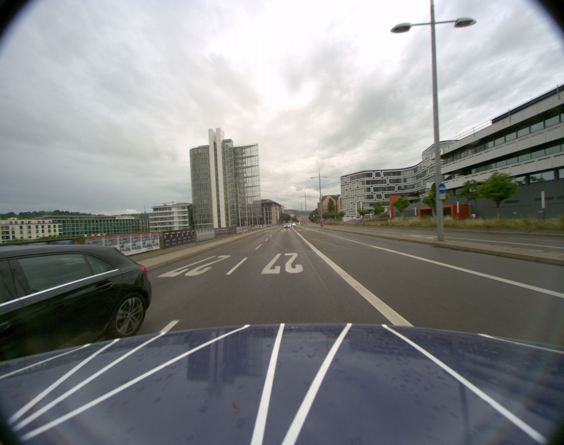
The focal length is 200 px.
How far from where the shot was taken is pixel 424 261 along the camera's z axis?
8.49 metres

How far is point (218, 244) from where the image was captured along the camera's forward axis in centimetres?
1643

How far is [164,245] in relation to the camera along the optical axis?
1053cm

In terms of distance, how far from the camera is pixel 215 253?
12.1m

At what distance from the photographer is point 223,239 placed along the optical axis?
20.5m

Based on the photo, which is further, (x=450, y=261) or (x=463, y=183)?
(x=463, y=183)

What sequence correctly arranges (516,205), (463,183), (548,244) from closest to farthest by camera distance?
(548,244) → (516,205) → (463,183)

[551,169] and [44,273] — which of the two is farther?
[551,169]

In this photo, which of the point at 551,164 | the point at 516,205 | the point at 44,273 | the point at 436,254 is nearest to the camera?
the point at 44,273

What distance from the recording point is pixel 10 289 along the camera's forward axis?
1.76m

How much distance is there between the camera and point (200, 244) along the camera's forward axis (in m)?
15.1

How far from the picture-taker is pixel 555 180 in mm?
30086

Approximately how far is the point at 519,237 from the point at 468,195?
89.2 ft

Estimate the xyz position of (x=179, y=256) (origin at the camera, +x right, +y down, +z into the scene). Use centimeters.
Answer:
(-626, 191, 1194)

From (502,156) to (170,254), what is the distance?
52935mm

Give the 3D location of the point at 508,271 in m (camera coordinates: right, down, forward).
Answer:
(7.30, 1.50, 6.42)

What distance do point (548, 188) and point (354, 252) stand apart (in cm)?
4257

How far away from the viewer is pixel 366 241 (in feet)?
55.9

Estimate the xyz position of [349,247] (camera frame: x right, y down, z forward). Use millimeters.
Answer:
(4603, 1595, 13699)

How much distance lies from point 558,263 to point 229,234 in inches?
864

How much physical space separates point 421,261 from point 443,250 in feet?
10.0

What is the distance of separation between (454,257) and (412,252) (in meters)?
1.82

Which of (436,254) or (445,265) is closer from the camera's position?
(445,265)
